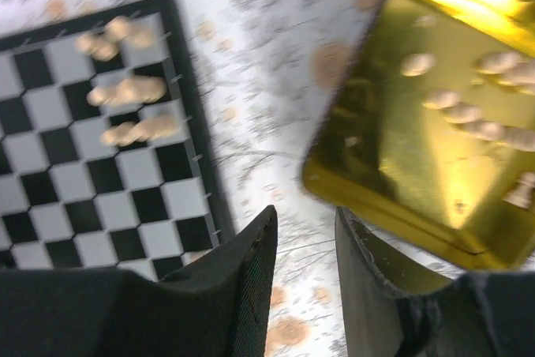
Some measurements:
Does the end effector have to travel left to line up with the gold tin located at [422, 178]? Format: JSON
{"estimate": false}
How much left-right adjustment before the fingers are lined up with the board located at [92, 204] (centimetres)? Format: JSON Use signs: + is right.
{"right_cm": -18.6}
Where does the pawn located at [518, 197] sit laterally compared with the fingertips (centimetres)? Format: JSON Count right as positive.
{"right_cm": 16.2}
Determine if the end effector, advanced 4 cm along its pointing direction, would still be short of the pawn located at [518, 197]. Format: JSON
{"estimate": true}
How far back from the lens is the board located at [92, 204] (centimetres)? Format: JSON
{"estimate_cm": 29.3}
